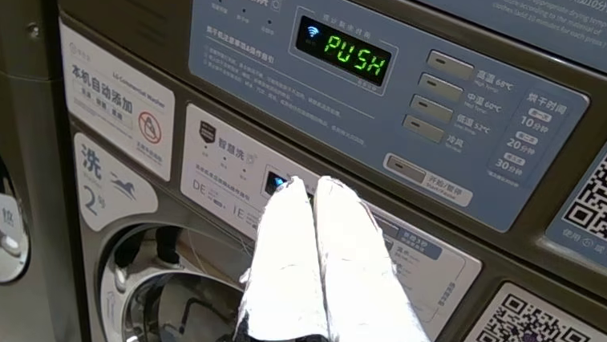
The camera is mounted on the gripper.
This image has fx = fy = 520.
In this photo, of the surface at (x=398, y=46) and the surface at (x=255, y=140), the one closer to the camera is the surface at (x=398, y=46).
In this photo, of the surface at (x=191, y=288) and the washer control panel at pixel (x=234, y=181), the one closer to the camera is the washer control panel at pixel (x=234, y=181).
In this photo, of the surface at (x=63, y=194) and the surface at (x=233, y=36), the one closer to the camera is the surface at (x=233, y=36).
